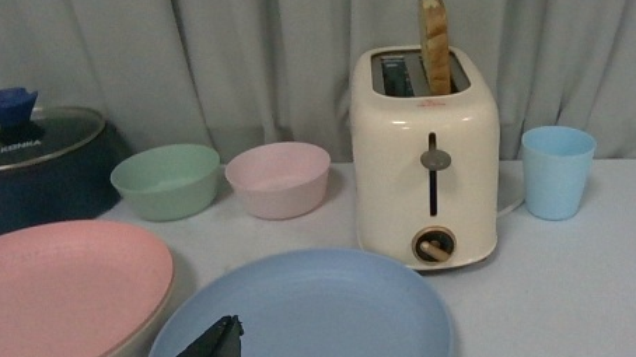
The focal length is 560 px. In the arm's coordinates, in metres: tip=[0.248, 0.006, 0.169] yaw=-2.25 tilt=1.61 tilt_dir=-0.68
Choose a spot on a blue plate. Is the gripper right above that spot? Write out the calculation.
Blue plate: pixel (349, 333)
Where the gripper would land: below the image
Error right in the image ≈ -0.058 m
Error up in the image ≈ 0.274 m
Image right, in the arm's axes = (cos(yaw), sin(yaw)) = (cos(-2.25), sin(-2.25)) = (-0.628, -0.778)
Image up, in the arm's axes = (-sin(yaw), cos(yaw)) = (0.778, -0.628)
Move = error right × image right + error up × image up = -0.058 × (-0.628, -0.778) + 0.274 × (0.778, -0.628) = (0.250, -0.127) m
New position = tip + move = (0.248, 0.006) + (0.250, -0.127) = (0.498, -0.121) m
Distance to move = √(0.250² + (-0.127)²) = 0.280 m
Lined up (within 0.02 m)? 0.280 ≥ 0.02, so no
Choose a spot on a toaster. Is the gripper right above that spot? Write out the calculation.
Toaster: pixel (426, 149)
Where the gripper would land: below the image
Error right in the image ≈ 0.009 m
Error up in the image ≈ 0.340 m
Image right, in the arm's axes = (cos(yaw), sin(yaw)) = (cos(-2.25), sin(-2.25)) = (-0.628, -0.778)
Image up, in the arm's axes = (-sin(yaw), cos(yaw)) = (0.778, -0.628)
Move = error right × image right + error up × image up = 0.009 × (-0.628, -0.778) + 0.340 × (0.778, -0.628) = (0.259, -0.221) m
New position = tip + move = (0.248, 0.006) + (0.259, -0.221) = (0.507, -0.215) m
Distance to move = √(0.259² + (-0.221)²) = 0.340 m
Lined up (within 0.02 m)? 0.340 ≥ 0.02, so no
